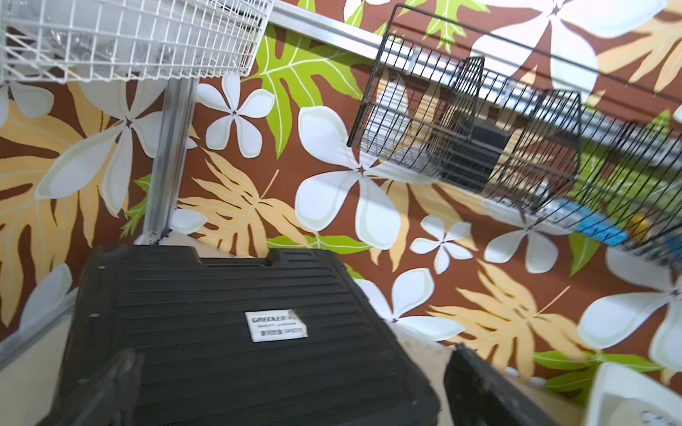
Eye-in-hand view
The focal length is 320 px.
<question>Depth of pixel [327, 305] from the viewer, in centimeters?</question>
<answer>43.4</answer>
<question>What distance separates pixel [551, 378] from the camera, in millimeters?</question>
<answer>643</answer>
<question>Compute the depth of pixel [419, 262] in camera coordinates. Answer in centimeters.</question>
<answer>58.1</answer>
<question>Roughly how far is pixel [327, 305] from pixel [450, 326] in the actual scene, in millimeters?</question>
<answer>292</answer>
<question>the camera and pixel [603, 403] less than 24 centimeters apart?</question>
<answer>no</answer>
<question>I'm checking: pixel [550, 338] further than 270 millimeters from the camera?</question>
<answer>yes</answer>
